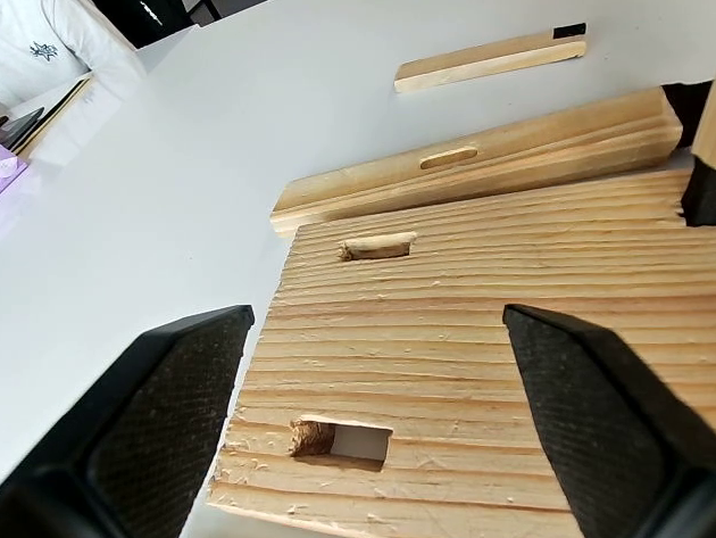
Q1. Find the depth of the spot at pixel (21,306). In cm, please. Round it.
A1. 31 centimetres

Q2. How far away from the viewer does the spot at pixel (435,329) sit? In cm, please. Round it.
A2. 14 centimetres

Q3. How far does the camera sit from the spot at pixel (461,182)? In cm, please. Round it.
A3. 18 centimetres

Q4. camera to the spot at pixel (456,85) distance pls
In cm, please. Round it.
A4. 27 centimetres

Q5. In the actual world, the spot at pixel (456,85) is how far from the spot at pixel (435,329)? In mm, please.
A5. 212 millimetres

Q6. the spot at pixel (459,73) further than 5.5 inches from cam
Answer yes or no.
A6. yes

